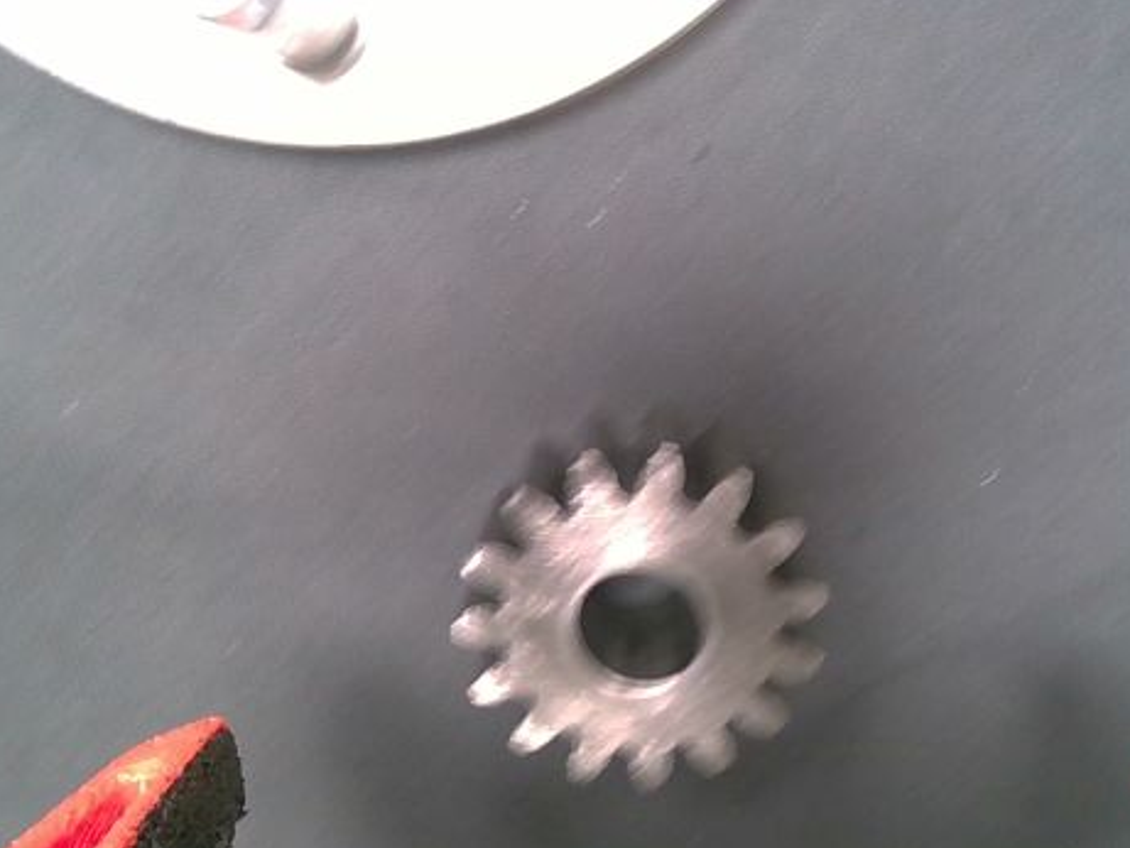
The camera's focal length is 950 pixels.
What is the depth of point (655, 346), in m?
0.12
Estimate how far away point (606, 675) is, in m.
0.11
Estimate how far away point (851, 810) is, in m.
0.14
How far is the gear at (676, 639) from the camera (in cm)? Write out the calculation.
Real size: about 3.8 cm
Opposite edges: (517, 538), (784, 707)
Apparent size = sqrt((784 - 517)^2 + (707 - 538)^2) = 316 px
Depth = focal length * real size / apparent size = 950 * 3.8 / 316 = 11.4 cm
